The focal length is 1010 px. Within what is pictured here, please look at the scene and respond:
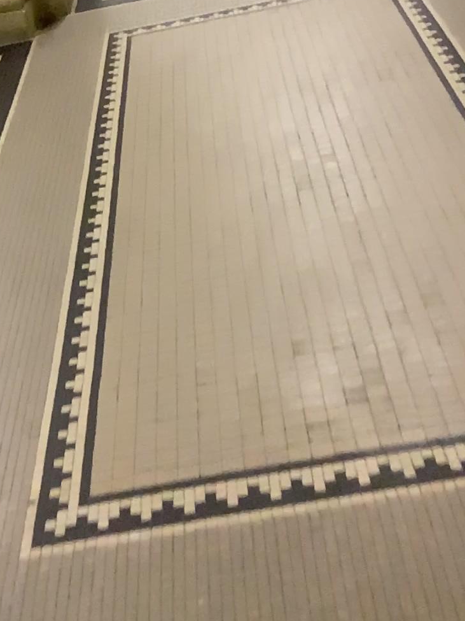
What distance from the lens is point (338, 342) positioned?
2.18 m

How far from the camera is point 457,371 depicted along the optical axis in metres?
2.05

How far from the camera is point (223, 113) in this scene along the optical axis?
323cm

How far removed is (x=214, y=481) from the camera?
75.7 inches

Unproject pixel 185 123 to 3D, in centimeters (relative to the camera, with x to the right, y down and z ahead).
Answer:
(-15, -60, 322)

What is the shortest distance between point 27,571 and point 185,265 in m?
0.93

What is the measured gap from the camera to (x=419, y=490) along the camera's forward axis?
1.82 meters

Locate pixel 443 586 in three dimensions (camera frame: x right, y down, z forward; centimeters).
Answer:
(33, 43, 166)

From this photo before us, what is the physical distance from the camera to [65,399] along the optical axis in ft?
7.18

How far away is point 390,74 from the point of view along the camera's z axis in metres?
3.25

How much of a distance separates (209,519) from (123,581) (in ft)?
0.60

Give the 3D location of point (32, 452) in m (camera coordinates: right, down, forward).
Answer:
(-0.40, 0.28, 2.07)

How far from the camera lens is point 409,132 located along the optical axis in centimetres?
290

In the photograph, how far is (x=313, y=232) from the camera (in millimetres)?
2548
